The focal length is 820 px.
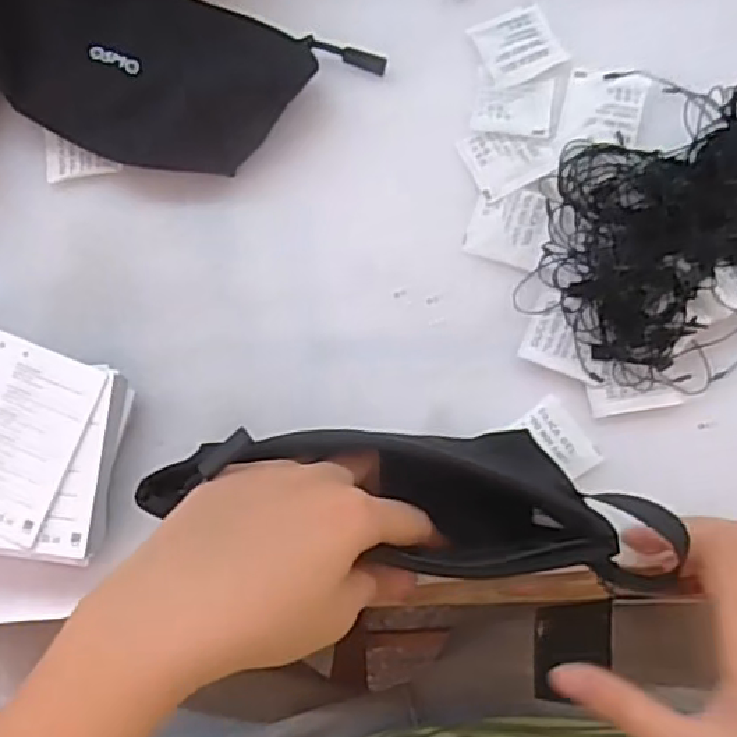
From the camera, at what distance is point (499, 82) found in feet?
1.45

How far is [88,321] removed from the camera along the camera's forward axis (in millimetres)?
421

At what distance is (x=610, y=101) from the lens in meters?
0.44

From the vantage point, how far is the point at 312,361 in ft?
1.37

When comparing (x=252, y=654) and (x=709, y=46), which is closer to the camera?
(x=252, y=654)

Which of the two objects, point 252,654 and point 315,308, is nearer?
point 252,654

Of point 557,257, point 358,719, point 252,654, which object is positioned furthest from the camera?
point 358,719

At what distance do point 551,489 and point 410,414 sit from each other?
96mm

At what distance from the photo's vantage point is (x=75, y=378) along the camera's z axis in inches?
15.30

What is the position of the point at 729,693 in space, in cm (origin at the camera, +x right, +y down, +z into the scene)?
(13.8, 12.5, 31.5)

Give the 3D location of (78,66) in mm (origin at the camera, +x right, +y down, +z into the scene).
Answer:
(-147, -151, 421)

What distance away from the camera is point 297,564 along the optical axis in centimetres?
27.5

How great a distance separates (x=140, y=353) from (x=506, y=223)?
196 mm

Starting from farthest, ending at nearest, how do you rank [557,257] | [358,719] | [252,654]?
[358,719]
[557,257]
[252,654]

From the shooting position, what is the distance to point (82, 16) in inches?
16.94

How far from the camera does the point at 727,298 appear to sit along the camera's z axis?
0.40 meters

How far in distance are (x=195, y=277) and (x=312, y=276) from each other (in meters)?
0.06

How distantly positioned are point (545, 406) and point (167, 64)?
25.7 centimetres

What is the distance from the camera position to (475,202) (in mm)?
432

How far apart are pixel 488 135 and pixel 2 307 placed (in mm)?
269

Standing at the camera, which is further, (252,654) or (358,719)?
(358,719)

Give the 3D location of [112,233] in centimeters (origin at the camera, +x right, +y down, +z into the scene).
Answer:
(-13.5, -7.0, 43.3)

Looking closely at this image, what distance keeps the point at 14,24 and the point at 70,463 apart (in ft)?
0.73
